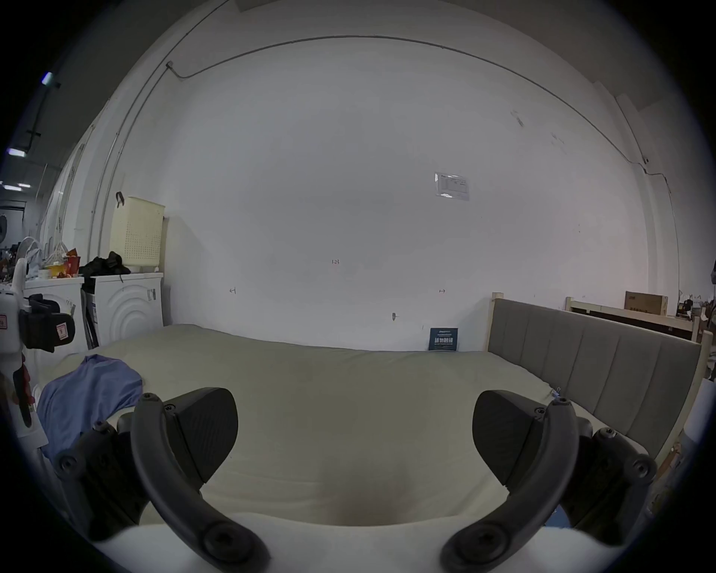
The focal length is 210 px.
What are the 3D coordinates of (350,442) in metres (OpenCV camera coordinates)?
(-0.018, 0.373, 0.421)

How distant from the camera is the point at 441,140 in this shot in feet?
3.588

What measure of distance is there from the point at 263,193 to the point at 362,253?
72.2 centimetres

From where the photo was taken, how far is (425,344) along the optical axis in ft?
3.814

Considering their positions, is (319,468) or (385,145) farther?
(385,145)

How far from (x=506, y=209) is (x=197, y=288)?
2131 mm

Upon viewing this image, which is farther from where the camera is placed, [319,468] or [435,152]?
[435,152]

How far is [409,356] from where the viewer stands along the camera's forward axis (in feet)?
3.387

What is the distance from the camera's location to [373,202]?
1.131 m

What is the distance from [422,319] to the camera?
1158 mm

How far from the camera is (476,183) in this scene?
43.66 inches

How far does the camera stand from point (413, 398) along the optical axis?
2.057 feet

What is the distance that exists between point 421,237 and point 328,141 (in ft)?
2.712

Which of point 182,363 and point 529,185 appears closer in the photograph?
point 182,363

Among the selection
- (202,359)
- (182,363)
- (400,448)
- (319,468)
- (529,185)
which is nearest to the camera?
(319,468)

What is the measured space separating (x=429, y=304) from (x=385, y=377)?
54.2cm

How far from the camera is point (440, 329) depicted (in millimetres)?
1159

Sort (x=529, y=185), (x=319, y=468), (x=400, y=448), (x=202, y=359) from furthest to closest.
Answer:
(x=529, y=185) > (x=202, y=359) > (x=400, y=448) > (x=319, y=468)

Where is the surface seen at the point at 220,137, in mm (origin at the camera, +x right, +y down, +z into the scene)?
(-1044, -1132, 1113)

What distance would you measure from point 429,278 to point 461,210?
0.467 metres

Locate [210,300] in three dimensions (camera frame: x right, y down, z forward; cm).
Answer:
(-97.0, 9.1, 117.7)

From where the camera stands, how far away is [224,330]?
46.49 inches

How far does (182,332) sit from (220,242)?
0.620 metres
